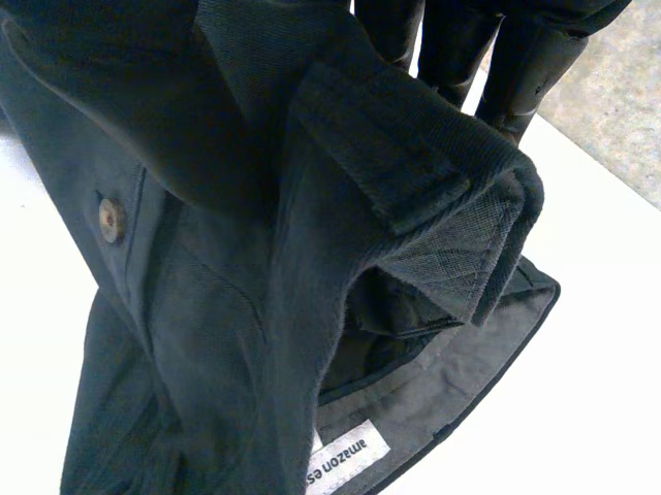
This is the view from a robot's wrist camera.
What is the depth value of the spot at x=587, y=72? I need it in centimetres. 58cm
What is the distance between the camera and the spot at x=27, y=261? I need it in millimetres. 340mm
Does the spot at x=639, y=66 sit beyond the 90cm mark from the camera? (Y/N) N
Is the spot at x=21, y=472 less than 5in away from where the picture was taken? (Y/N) N
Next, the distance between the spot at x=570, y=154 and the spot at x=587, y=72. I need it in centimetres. 12cm
